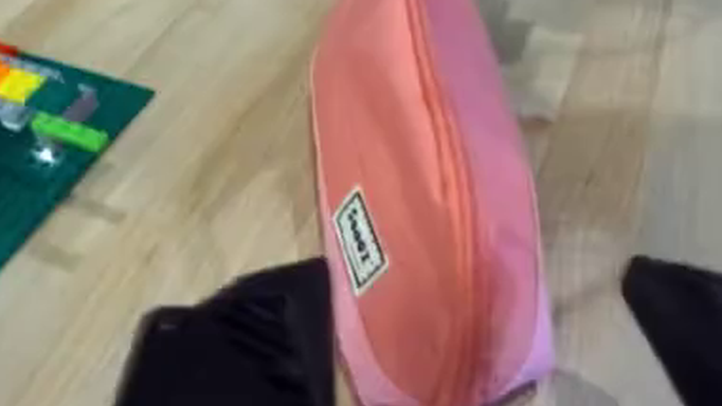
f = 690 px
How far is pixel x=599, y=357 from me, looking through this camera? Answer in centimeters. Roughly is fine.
28 centimeters.
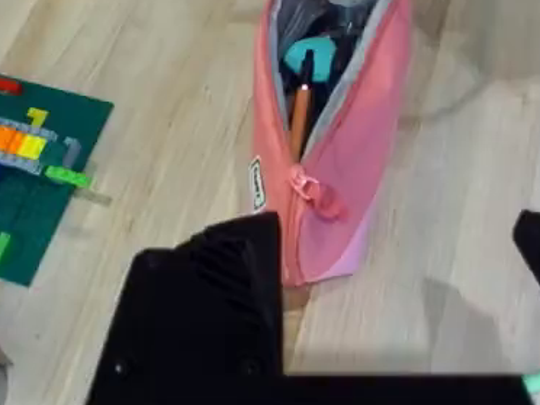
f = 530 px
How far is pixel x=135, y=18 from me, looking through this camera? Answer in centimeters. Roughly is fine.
47 centimeters.
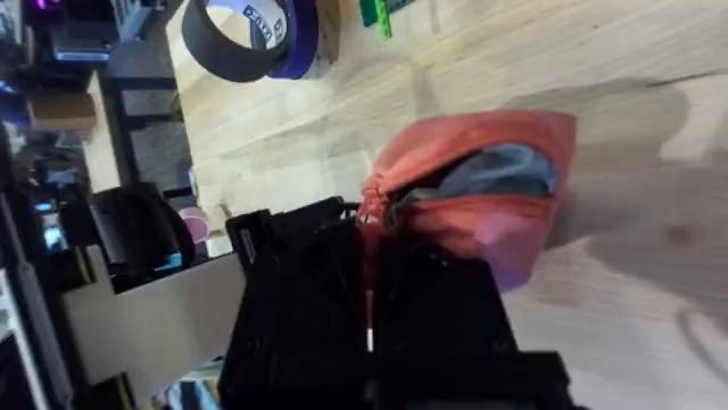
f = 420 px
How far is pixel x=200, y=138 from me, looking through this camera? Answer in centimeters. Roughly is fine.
81 centimeters.
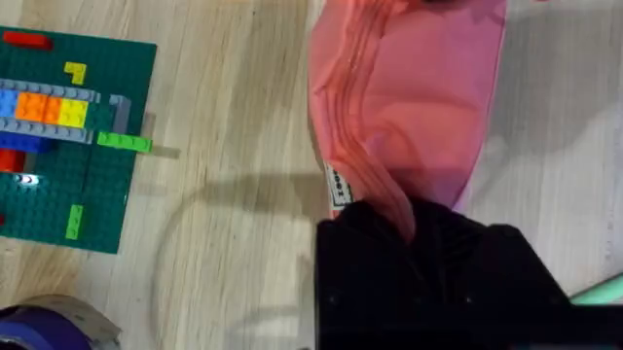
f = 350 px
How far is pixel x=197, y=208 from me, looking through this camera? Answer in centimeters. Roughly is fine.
26 centimeters.
